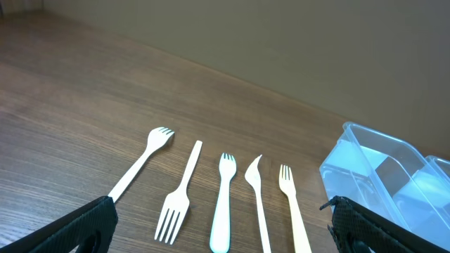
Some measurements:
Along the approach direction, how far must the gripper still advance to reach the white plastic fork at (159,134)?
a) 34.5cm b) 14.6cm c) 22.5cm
c
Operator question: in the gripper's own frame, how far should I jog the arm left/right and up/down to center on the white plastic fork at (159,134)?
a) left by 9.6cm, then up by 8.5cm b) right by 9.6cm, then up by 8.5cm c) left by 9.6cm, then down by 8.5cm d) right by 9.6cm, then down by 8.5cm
c
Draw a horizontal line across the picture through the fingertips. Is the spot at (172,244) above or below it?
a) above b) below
b
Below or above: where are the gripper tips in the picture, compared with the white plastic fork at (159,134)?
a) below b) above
a
